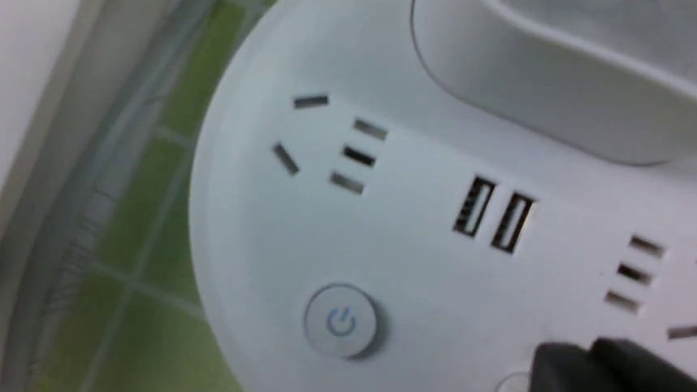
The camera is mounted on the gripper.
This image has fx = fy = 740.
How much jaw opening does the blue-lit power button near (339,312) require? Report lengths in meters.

Approximately 0.015 meters.

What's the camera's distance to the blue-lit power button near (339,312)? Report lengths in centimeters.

15.4 centimeters, roughly.

